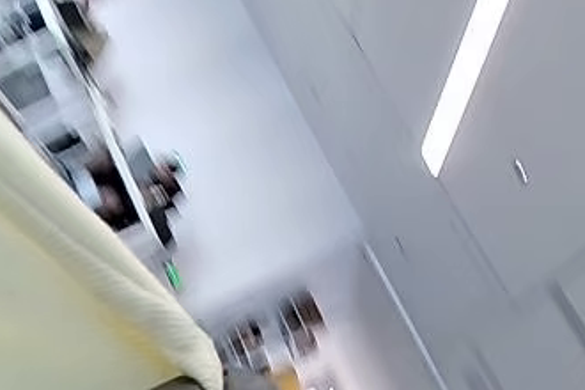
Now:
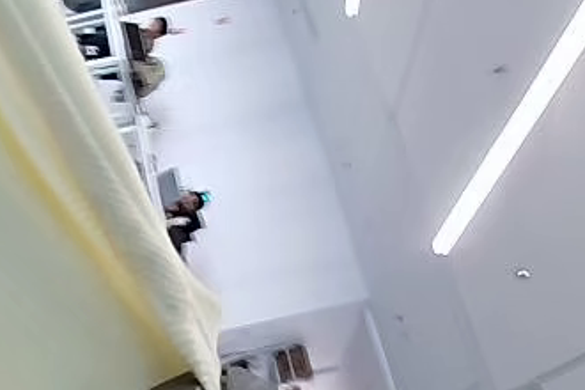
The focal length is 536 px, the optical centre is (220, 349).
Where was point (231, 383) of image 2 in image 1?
on the gripper
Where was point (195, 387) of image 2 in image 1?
on the gripper
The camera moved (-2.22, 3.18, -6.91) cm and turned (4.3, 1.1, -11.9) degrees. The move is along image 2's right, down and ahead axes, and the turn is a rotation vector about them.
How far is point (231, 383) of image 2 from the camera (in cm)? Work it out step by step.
Match in image 1: it moves with the camera, so can't triangulate
Estimated depth ≈ 7.8 cm
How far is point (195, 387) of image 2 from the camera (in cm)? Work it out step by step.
Match in image 1: it moves with the camera, so can't triangulate
Estimated depth ≈ 7.8 cm
